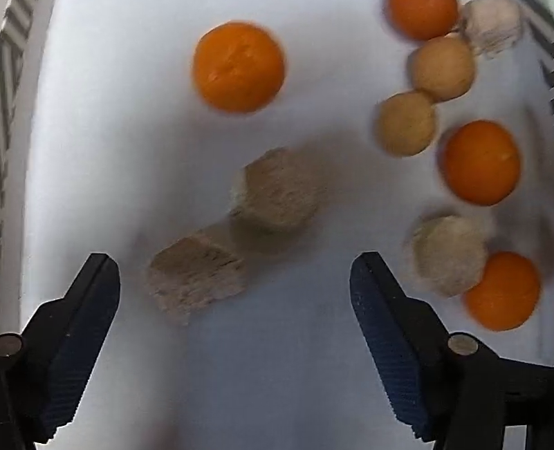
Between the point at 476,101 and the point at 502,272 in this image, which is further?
the point at 476,101

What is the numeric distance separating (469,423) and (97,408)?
134mm

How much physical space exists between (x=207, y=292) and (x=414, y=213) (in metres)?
0.08

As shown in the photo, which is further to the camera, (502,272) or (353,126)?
(353,126)

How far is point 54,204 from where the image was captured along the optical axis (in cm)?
14.8

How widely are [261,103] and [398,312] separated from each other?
0.287ft

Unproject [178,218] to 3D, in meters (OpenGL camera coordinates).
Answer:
(-0.036, 0.002, -0.152)

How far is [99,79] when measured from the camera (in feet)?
0.51

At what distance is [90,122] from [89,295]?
0.09 m

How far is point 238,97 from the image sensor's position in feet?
0.45

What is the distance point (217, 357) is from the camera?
0.490 feet

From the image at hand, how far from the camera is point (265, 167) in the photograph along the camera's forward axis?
0.14m

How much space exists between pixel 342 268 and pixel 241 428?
7.1cm

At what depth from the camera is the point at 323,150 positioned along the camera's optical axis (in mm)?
159

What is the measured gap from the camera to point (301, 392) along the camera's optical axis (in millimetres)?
150

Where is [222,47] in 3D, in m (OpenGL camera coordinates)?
(-0.018, 0.058, -0.130)

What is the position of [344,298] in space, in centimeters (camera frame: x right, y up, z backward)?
(2.5, -2.7, -15.4)

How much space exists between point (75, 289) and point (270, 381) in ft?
0.27

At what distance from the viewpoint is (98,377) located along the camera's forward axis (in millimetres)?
144

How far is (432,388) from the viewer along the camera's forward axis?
0.07 metres
